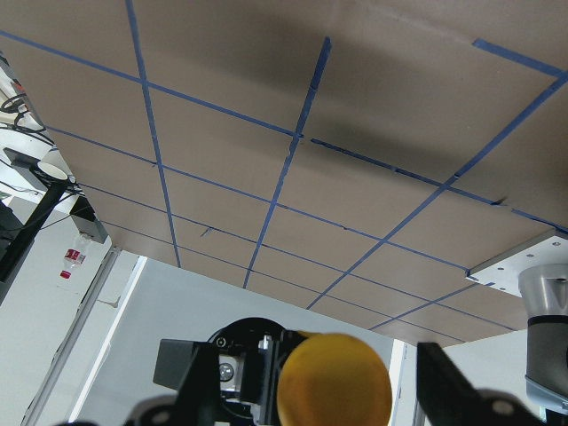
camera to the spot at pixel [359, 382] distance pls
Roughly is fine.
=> 16 centimeters
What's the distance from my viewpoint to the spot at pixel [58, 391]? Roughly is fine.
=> 167 centimeters
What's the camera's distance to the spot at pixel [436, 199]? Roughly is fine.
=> 67 centimeters
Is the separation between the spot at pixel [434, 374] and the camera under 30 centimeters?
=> yes
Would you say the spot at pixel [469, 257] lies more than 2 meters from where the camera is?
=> no
